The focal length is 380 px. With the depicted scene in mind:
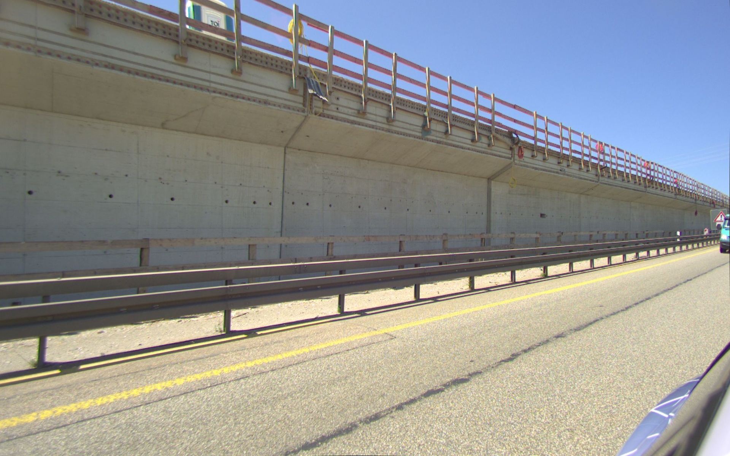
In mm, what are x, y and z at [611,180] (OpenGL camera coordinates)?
(15456, 2548, -23154)

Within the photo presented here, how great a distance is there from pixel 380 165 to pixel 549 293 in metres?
6.23

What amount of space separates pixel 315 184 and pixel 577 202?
1826 centimetres

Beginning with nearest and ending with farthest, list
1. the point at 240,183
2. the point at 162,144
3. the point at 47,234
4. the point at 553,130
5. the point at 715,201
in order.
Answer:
the point at 47,234 → the point at 162,144 → the point at 240,183 → the point at 553,130 → the point at 715,201

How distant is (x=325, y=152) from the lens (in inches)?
430

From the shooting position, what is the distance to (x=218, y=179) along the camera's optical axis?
8.95 metres

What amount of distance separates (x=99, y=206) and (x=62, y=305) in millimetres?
1870

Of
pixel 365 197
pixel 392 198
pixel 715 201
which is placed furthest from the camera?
pixel 715 201

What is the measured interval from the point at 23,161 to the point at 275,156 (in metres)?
4.98

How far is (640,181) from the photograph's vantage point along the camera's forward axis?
86.8 ft

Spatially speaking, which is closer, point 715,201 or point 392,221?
point 392,221

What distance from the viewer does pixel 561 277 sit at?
1134 centimetres

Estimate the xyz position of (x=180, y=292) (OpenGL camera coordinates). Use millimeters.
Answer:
(-3981, -1473, -8386)

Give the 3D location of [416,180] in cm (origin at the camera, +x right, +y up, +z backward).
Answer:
(199, 148, -1340)

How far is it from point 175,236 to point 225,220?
1.15 metres

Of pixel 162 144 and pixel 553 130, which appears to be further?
pixel 553 130

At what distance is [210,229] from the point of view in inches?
347

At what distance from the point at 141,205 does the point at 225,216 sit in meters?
1.79

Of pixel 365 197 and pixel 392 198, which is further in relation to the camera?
pixel 392 198

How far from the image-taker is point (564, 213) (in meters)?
21.0

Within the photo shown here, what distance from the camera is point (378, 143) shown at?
447 inches

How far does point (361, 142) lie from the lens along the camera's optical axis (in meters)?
11.0

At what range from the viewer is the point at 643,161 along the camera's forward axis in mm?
27048
